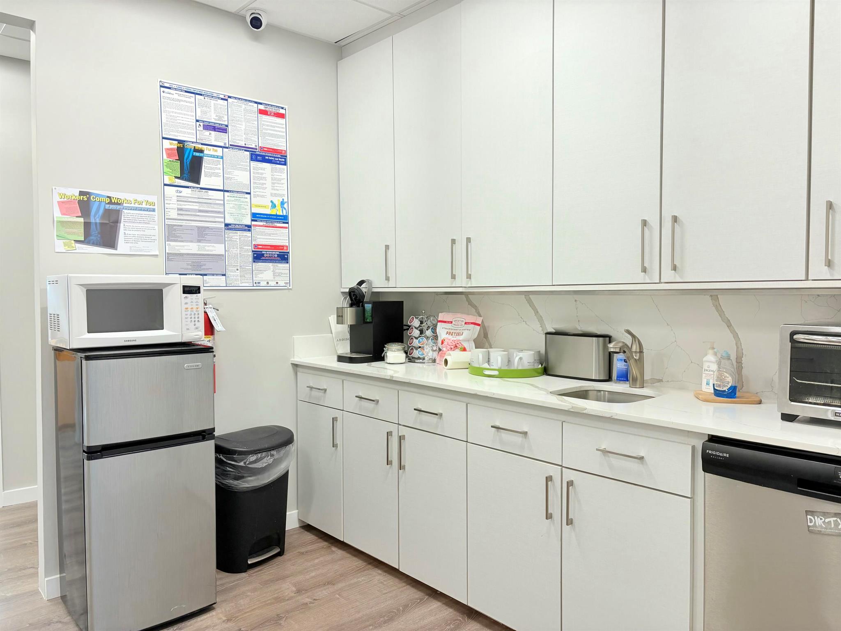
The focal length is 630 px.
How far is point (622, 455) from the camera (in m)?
1.953
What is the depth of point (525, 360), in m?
2.742
